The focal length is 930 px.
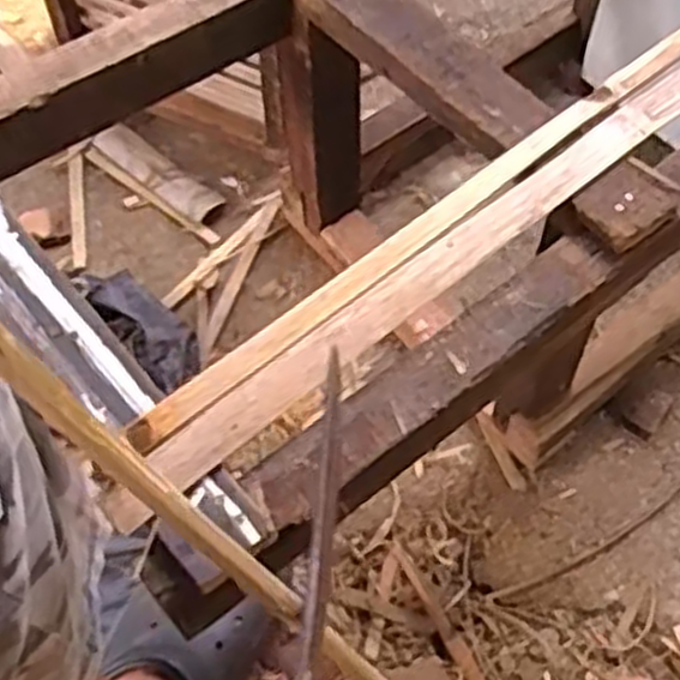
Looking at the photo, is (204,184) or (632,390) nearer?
(632,390)

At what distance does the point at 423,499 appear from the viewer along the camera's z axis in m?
0.905

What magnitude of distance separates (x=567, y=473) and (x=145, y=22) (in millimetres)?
559

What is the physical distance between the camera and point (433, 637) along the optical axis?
2.770ft

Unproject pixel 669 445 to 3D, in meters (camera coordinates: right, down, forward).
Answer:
(0.335, 0.107, 0.914)

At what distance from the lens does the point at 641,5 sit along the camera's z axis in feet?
3.403

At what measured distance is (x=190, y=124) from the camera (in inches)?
44.98

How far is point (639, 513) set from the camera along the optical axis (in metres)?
0.879

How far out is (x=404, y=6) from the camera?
0.726 meters

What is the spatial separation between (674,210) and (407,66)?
8.92 inches

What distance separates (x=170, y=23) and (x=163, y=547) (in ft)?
1.426

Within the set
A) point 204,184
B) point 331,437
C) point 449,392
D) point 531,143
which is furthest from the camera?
point 204,184

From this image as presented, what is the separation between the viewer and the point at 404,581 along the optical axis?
2.866 ft

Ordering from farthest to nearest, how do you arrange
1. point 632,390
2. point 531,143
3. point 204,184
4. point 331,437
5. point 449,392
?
point 204,184 → point 632,390 → point 531,143 → point 449,392 → point 331,437

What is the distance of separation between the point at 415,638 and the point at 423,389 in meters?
0.367

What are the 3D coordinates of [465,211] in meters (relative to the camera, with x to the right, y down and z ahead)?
(0.085, -0.086, 0.615)

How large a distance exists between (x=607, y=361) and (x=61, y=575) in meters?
0.529

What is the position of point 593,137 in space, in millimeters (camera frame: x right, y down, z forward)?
(179, -143, 640)

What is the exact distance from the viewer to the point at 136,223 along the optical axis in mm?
1089

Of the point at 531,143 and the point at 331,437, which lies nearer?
the point at 331,437

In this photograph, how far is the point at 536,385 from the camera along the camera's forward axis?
0.833m

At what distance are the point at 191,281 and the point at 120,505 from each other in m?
0.541
